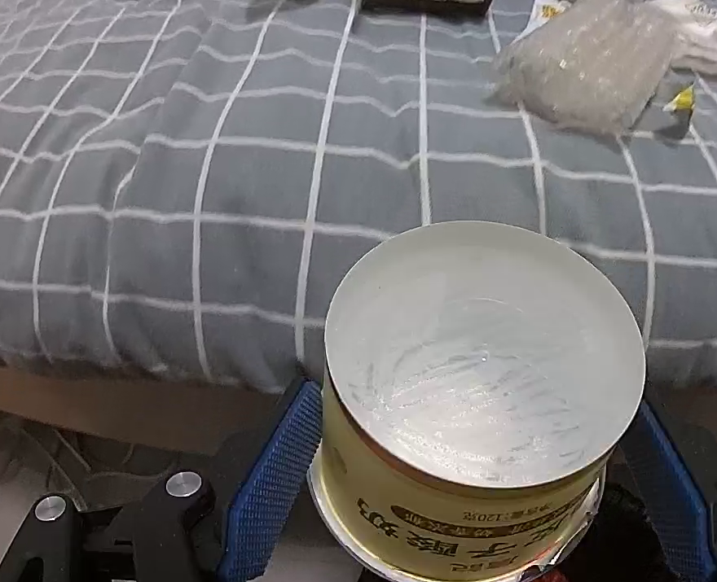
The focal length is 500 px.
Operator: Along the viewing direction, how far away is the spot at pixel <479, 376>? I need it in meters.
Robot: 0.087
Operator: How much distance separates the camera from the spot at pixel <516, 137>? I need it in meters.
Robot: 0.211
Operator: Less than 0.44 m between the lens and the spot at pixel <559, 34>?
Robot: Yes.
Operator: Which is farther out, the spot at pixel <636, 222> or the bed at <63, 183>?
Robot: bed at <63, 183>
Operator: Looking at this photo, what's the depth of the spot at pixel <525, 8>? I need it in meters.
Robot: 0.314
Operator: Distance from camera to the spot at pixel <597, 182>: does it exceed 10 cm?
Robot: Yes.
